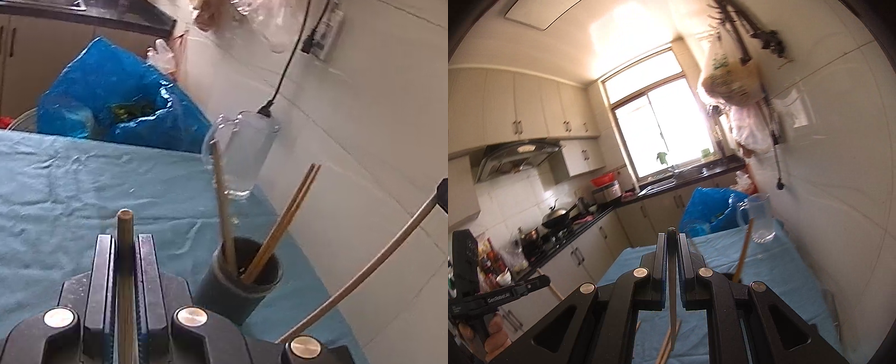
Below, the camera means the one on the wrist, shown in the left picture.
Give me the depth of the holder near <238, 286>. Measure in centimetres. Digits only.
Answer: 38.4
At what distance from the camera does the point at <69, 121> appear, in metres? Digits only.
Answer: 0.817
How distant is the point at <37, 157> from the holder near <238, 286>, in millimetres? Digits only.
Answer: 406
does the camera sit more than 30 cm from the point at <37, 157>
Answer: yes
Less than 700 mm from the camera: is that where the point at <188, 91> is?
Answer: no
